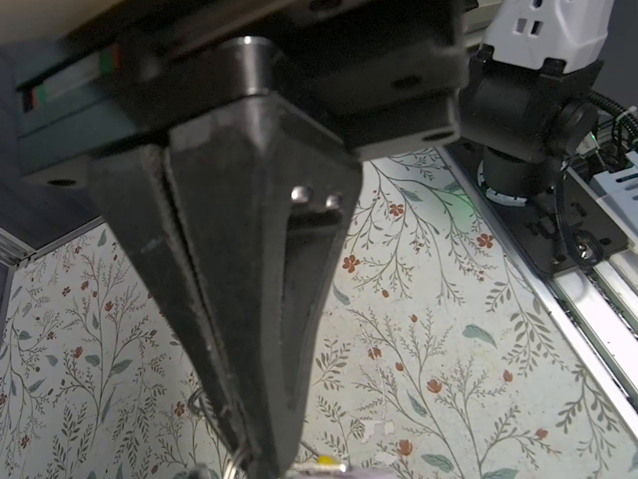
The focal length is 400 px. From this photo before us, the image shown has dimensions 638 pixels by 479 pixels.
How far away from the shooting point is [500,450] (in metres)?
0.354

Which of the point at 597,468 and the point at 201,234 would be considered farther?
the point at 597,468

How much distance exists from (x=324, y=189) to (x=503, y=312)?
0.355 metres

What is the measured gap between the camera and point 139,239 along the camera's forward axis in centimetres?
8.1

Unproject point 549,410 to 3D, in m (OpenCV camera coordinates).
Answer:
(0.175, 0.127, 0.362)

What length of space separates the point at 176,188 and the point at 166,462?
431 millimetres

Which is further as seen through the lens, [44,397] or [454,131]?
[44,397]

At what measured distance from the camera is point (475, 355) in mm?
395

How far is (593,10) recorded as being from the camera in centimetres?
31.2

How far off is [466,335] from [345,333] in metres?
0.108

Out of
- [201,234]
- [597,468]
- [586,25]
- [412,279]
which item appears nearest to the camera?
[201,234]

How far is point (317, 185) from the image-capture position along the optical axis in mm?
94

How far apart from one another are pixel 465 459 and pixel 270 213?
0.352 m

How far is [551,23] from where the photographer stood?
0.314 meters

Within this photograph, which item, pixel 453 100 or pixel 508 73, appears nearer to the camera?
pixel 453 100

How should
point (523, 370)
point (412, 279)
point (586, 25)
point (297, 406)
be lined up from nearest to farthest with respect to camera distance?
point (297, 406) → point (586, 25) → point (523, 370) → point (412, 279)

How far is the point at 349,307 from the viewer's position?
1.460ft

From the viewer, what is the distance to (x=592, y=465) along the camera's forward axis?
34.0cm

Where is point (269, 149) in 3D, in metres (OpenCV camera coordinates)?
(-0.009, -0.015, 0.070)

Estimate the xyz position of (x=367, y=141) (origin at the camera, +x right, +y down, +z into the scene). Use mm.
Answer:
(11, -23, 110)

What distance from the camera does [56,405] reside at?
0.475 metres

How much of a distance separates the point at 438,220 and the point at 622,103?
20.1 cm
